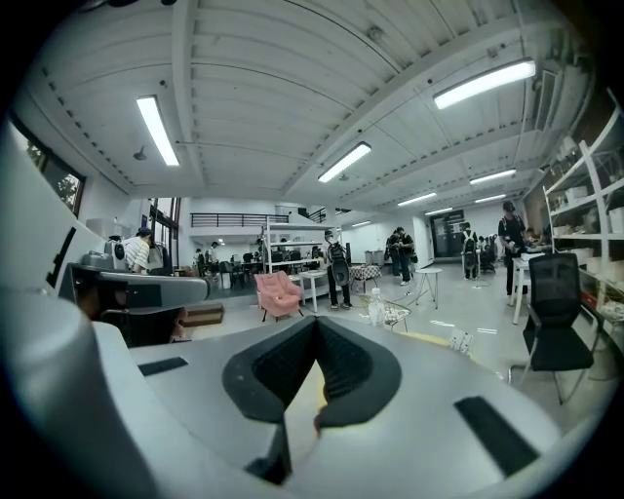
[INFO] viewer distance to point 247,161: 2.38 m
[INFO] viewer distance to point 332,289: 2.85 m
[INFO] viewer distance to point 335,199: 4.69 m
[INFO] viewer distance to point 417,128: 1.63 m
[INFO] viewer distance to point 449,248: 4.68 m
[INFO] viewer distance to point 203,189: 2.90 m
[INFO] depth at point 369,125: 1.71 m
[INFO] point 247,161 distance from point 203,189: 1.52 m
